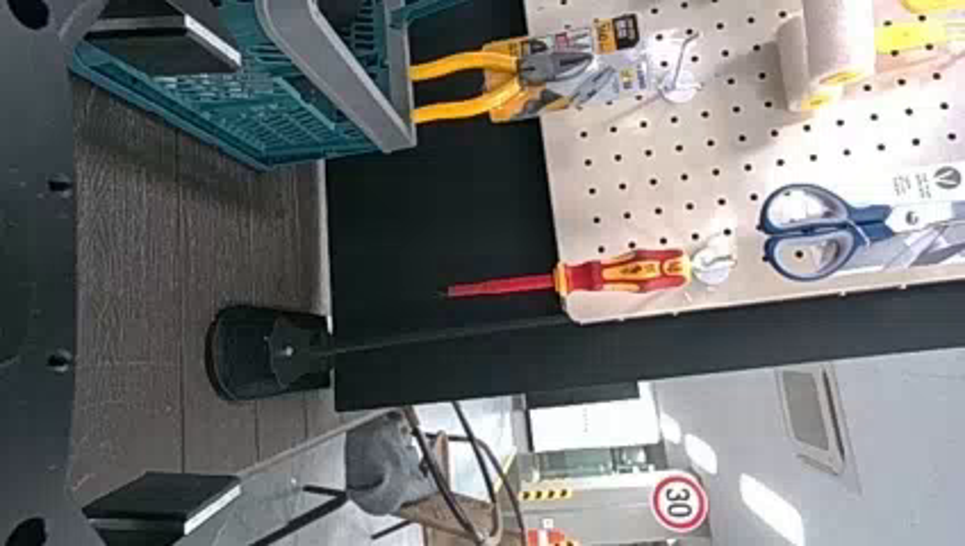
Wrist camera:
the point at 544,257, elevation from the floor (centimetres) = 25.2
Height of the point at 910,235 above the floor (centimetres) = 52.4
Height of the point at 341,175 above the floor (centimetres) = 3.1
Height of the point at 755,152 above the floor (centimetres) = 46.2
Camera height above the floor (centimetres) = 27.2
